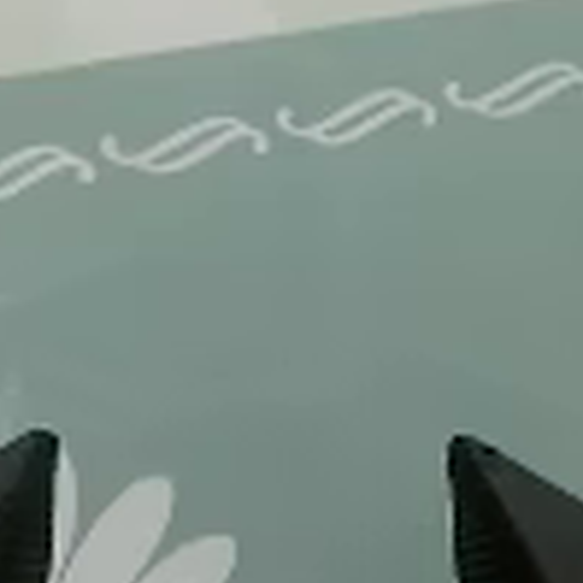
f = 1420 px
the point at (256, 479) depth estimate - 0.293m
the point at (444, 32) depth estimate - 0.280m
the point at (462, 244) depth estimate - 0.291m
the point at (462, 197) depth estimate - 0.289m
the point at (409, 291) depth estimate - 0.291m
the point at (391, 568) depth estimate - 0.304m
